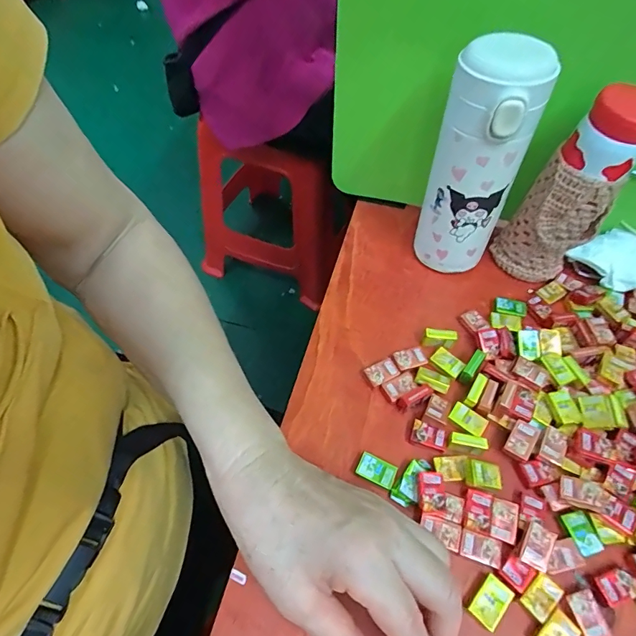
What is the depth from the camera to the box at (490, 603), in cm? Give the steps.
Edge pixels: (503, 582), (478, 622)
Actual size across the view: about 2.7 cm
Size in pixels = sqrt((503 - 478)^2 + (622 - 582)^2) = 47 px
Focal length: about 430 px
Depth = focal length * actual size / size in pixels = 430 * 2.7 / 47 = 24.7 cm
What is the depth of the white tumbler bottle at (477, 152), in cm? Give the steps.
Edge pixels: (521, 33), (428, 268)
Actual size across the view: about 19.5 cm
Size in pixels = sqrt((521 - 428)^2 + (268 - 33)^2) = 253 px
Depth = focal length * actual size / size in pixels = 430 * 19.5 / 253 = 33.1 cm
